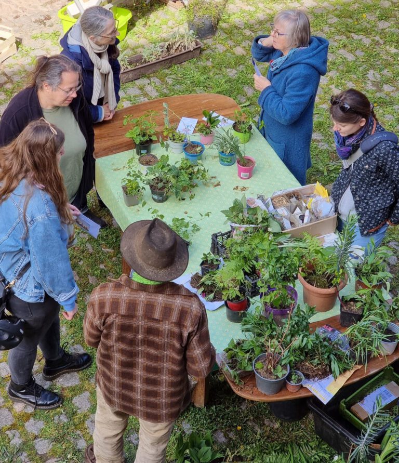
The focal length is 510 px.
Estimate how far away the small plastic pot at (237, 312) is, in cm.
321.3
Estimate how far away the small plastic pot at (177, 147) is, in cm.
437.5
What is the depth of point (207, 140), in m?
4.46
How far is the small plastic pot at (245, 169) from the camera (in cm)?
414.5
